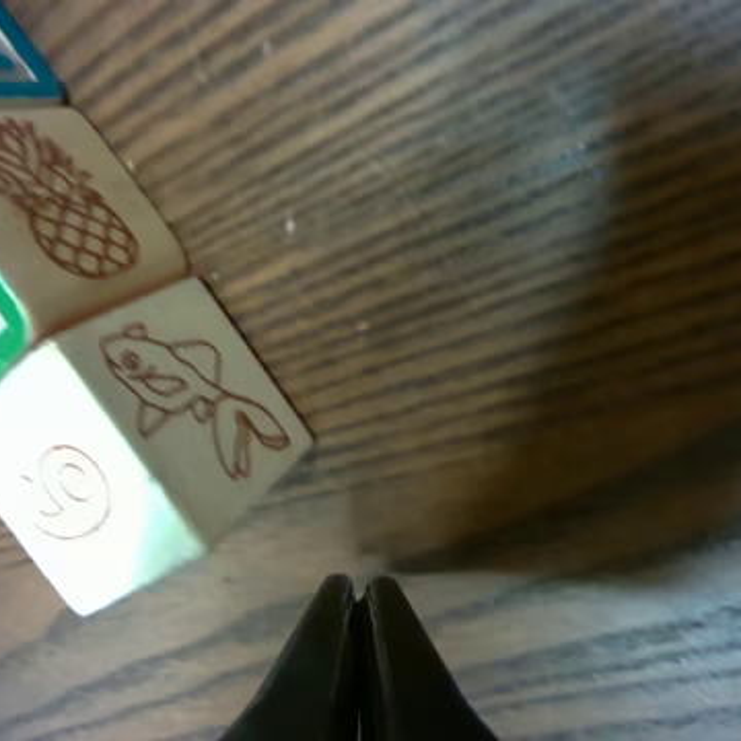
Does the goldfish-printed cream block at (126, 441) have to shift right or left so it's in the horizontal middle of the photo? -> right
With fingers that open to 6 cm, is the goldfish-printed cream block at (126, 441) narrow enough for the gripper to close around it? -> yes
